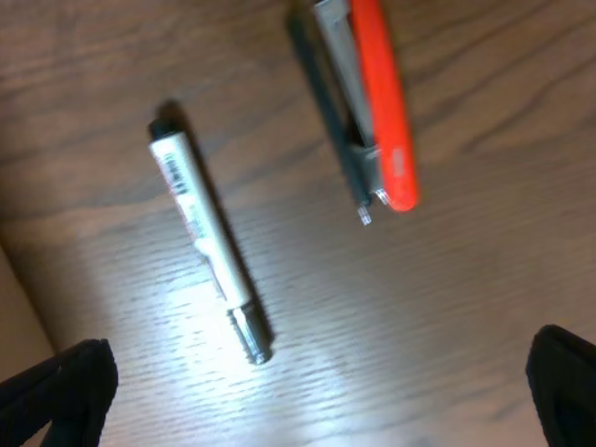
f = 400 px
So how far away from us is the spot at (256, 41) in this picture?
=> 0.188 m
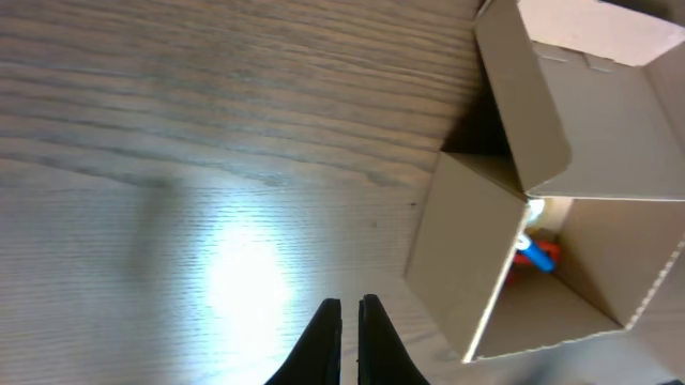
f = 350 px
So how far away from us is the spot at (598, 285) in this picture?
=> 0.345 m
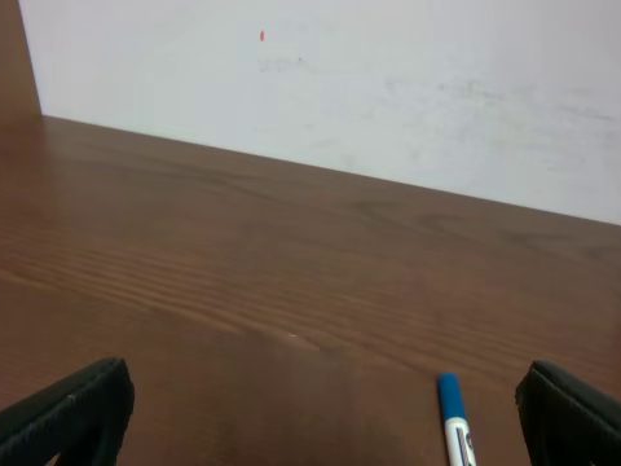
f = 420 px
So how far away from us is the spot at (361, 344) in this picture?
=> 0.334 m
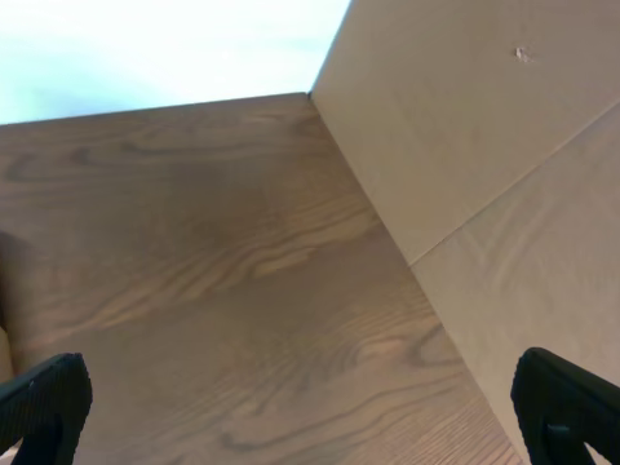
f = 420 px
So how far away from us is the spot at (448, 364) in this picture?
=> 0.688 m
